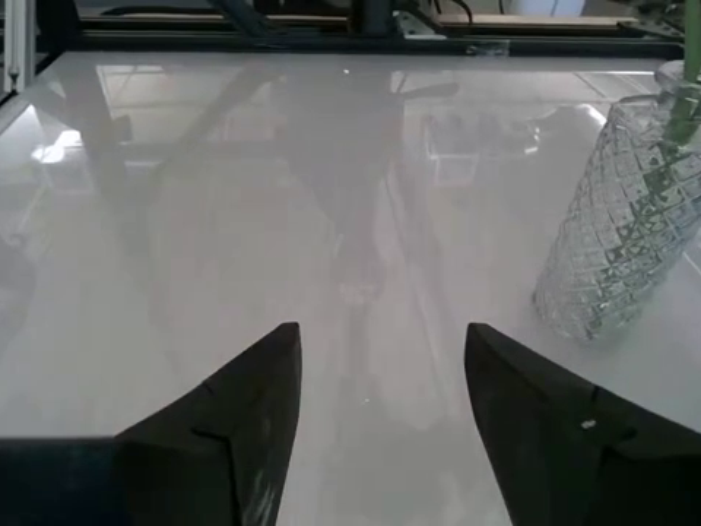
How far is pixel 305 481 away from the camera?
19.9 cm

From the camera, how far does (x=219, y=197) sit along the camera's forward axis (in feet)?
1.125

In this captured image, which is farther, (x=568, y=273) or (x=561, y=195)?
(x=561, y=195)

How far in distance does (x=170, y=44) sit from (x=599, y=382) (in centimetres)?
55.4

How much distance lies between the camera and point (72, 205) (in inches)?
12.97

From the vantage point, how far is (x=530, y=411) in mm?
75

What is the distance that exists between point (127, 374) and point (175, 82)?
1.181ft

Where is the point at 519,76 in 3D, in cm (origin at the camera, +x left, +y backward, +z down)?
(-18.8, -52.7, -20.8)

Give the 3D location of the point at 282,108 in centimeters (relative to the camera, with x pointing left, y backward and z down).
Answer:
(6.6, -45.2, -14.8)

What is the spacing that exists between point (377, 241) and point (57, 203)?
23.0 centimetres

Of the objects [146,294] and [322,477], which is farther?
[146,294]

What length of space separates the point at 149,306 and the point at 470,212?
0.225m

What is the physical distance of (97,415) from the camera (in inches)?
8.49

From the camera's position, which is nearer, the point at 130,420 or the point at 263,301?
the point at 130,420

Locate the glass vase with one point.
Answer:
(634,219)

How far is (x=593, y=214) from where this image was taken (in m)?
0.216

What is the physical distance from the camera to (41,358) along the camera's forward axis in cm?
23.6

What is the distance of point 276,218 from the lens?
0.329 meters
